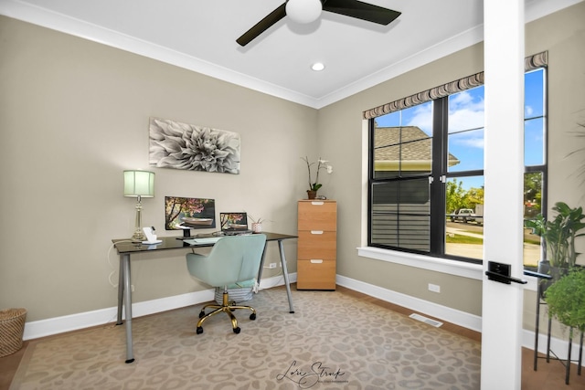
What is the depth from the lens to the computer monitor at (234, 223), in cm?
345.1
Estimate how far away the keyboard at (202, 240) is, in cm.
270.7
